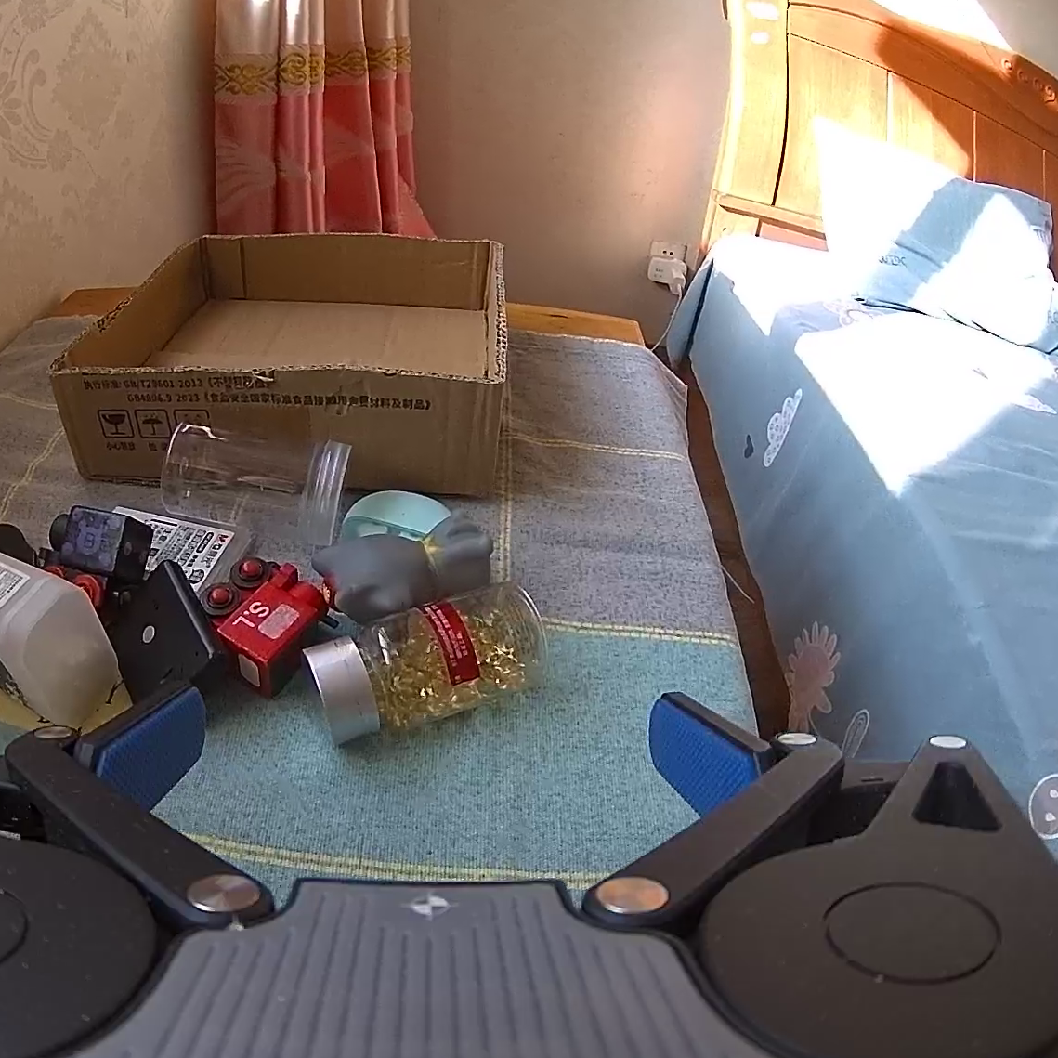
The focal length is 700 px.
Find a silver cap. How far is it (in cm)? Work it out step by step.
Position in the image: (336, 665)
Endpoints: (328, 642), (360, 736)
Apparent size = √((360 − 328)² + (736 − 642)²) = 99 px
Actual size ≈ 3.7 cm
Depth = focal length × actual size ÷ apparent size = 700 × 3.7 ÷ 99 = 26.2 cm
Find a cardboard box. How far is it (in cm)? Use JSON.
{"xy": [372, 342], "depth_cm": 49.9}
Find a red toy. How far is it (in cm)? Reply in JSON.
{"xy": [264, 615], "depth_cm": 28.4}
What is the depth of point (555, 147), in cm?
133.4
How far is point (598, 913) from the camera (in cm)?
5.5
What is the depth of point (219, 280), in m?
0.542
